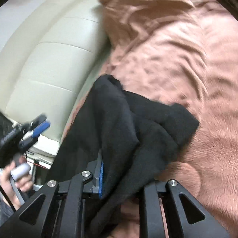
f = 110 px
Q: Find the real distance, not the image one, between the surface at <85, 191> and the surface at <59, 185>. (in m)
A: It's about 0.021 m.
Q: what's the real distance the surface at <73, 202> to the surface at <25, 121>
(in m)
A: Just about 0.647 m.
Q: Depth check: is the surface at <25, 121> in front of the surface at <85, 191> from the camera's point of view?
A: No.
